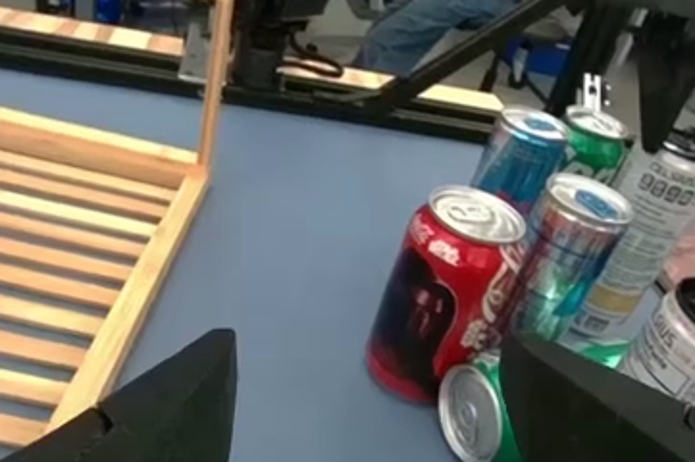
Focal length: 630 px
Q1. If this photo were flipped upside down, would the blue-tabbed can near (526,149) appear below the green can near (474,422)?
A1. Yes.

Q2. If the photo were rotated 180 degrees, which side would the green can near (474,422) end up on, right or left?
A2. Left.

